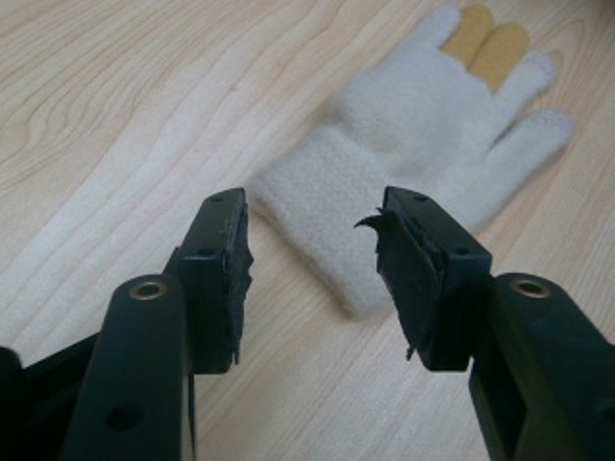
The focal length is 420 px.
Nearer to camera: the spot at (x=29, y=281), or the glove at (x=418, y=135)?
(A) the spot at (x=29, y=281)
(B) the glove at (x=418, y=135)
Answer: A
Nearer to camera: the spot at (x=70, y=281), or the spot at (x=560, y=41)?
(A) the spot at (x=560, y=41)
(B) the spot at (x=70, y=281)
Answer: B
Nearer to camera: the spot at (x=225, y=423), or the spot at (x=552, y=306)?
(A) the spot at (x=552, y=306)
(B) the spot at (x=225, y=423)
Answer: A
